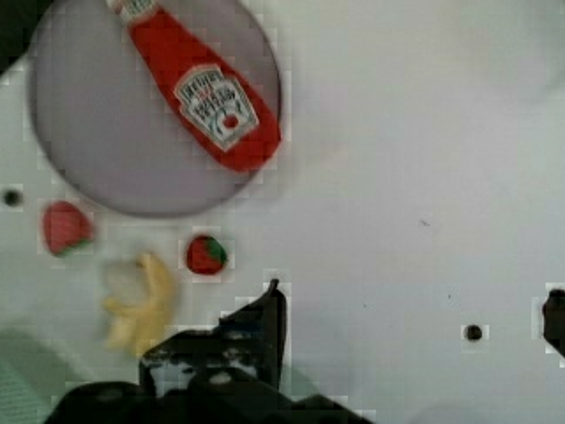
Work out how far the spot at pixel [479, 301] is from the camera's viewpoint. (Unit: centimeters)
49.7

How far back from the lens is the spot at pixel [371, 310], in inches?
19.8

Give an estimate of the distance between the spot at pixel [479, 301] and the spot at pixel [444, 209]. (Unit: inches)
3.6

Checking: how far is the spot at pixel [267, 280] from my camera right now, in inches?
20.1

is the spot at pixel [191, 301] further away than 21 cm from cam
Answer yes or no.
Yes

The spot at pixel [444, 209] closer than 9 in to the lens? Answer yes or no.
No

